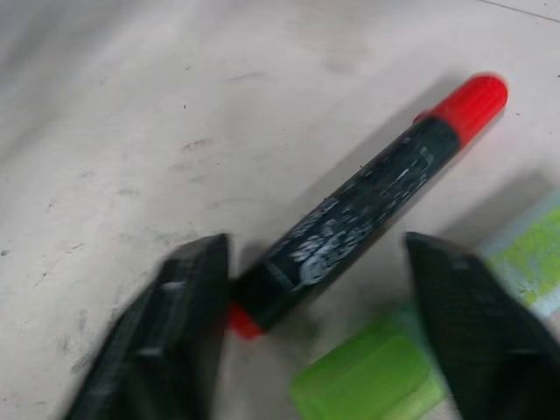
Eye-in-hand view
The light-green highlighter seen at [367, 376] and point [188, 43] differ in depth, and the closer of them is the light-green highlighter seen at [367, 376].
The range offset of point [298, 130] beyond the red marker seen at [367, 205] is 2.7 cm.
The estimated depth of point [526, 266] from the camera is 9.4 cm.
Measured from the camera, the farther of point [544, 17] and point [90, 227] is point [544, 17].
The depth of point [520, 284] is 9.3 cm.
